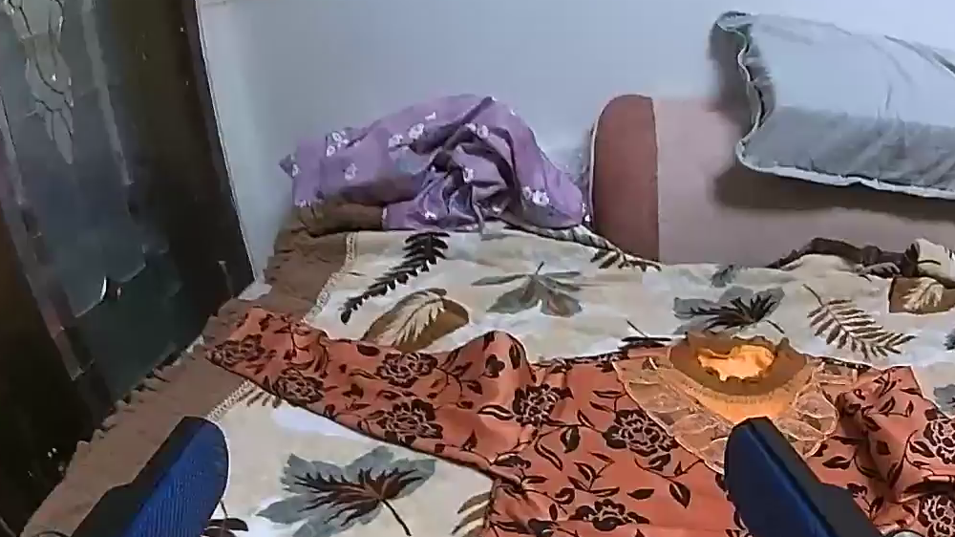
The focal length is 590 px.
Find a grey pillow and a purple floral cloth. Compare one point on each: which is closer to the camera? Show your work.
Grey pillow: at (843, 106), depth ≈ 69.4 cm
Purple floral cloth: at (451, 162), depth ≈ 88.2 cm
Compare the depths: 69.4 < 88.2
Closer to the camera: grey pillow
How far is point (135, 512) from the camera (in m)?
0.074
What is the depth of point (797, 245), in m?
0.793
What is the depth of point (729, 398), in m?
0.574
